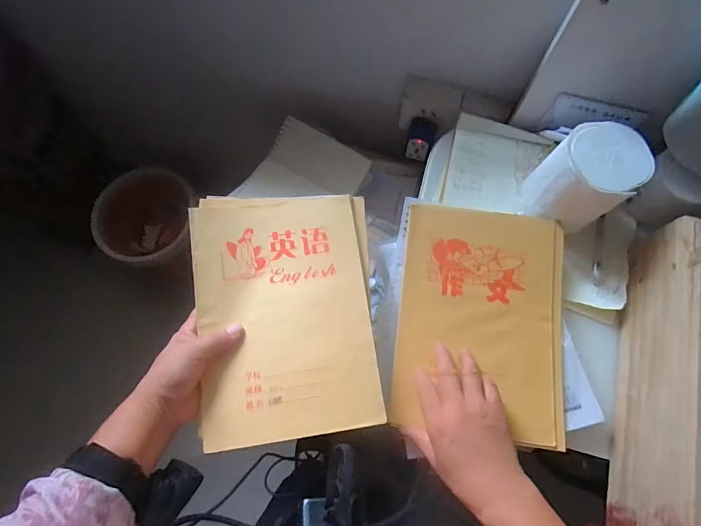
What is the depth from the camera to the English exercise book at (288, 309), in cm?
43.8
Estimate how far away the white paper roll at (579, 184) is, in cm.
47.8
